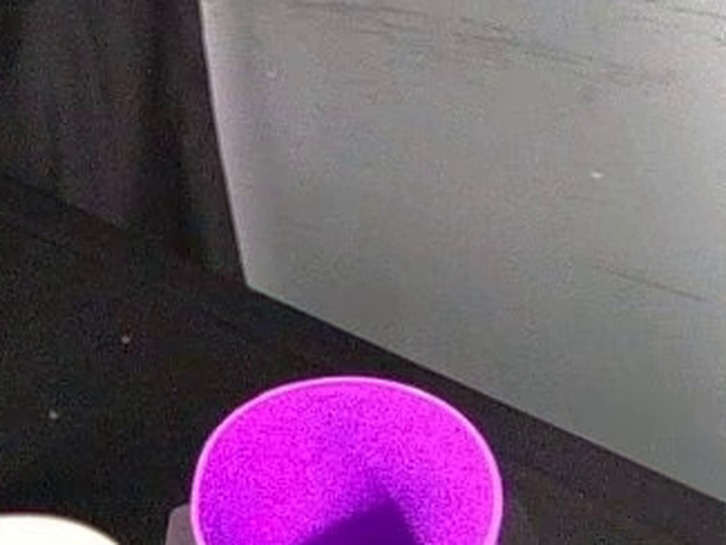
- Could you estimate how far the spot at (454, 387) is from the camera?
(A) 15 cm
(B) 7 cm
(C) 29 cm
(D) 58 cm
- D
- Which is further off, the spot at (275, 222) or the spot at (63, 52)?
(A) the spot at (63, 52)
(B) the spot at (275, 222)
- B
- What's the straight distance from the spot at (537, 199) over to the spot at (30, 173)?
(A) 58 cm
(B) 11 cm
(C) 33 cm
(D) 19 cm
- A
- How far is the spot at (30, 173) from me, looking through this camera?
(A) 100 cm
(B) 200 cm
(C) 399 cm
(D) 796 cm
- A
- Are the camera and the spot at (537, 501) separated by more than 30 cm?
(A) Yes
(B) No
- A
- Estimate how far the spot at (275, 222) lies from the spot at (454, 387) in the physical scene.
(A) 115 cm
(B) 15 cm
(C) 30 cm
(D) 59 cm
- D
